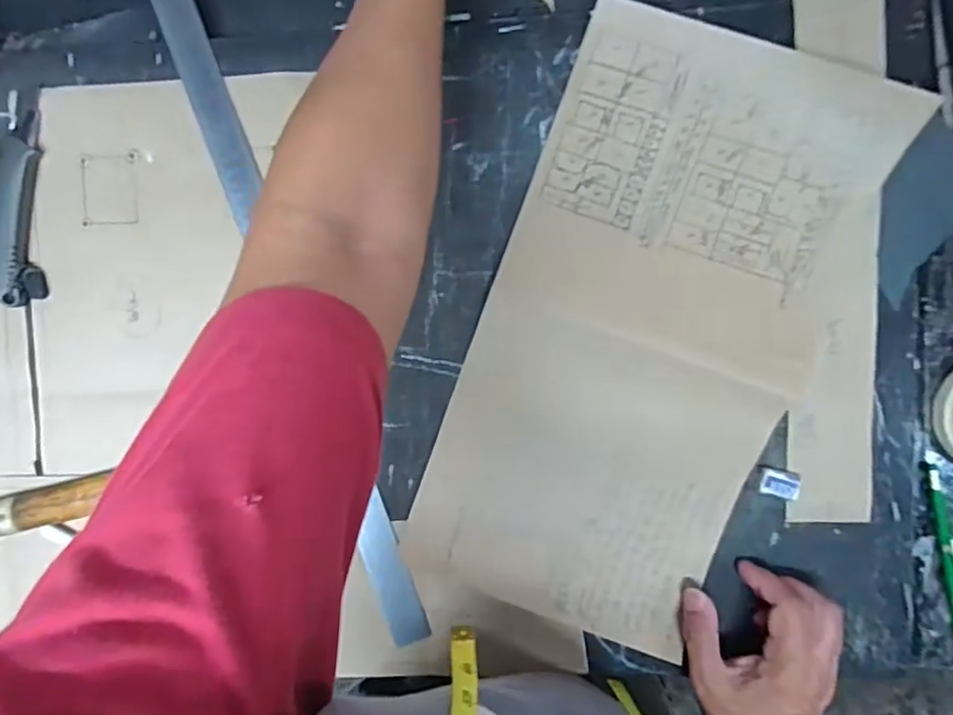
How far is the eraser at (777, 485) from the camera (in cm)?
43.8
